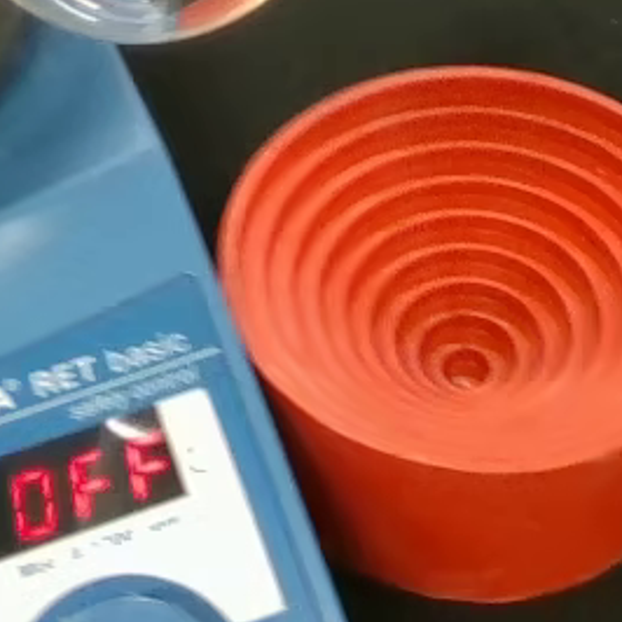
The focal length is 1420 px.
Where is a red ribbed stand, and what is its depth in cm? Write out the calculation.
Location: (482, 270)
Opposite edges: (408, 74), (601, 571)
Span in the image = √((601 − 408)² + (571 − 74)²) = 533 px
True span ≈ 10.2 cm
Distance from the camera = focal length × true span / span in the image = 1420 × 10.2 / 533 = 27.2 cm
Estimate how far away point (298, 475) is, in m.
0.26
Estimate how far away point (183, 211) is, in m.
0.25
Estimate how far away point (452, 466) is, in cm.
23.5
